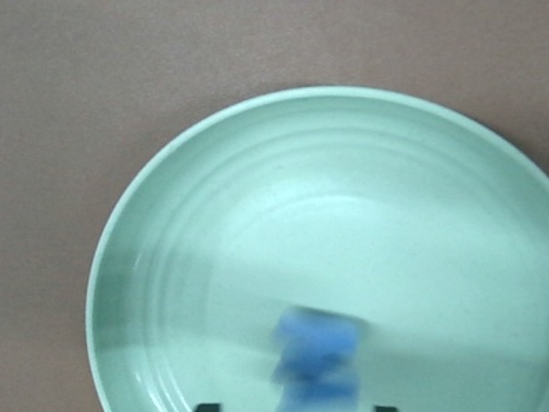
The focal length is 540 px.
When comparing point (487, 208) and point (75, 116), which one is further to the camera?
point (75, 116)

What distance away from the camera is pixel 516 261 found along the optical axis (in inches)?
7.36

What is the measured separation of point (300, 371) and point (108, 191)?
0.364ft

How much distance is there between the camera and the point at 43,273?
25.1cm

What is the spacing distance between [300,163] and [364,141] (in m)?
0.026

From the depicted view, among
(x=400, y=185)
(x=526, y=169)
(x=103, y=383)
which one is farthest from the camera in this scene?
(x=103, y=383)

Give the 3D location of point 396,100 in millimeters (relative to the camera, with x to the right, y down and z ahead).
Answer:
(40, -35, 176)

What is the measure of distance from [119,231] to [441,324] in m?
0.130

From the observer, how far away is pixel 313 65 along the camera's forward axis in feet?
0.675

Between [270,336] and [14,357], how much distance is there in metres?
0.130

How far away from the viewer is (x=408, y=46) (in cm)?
19.6

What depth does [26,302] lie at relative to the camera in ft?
0.840

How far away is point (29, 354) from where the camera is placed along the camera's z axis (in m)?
0.261

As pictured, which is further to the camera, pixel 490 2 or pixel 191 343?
pixel 191 343

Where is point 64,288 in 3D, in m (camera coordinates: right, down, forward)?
(-0.094, 0.038, 0.250)

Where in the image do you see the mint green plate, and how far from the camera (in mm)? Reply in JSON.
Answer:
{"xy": [463, 227], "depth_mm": 193}

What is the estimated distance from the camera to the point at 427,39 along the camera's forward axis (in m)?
0.194

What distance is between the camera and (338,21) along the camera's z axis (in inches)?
7.91

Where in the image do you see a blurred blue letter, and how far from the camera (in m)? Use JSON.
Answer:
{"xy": [320, 361], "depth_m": 0.215}
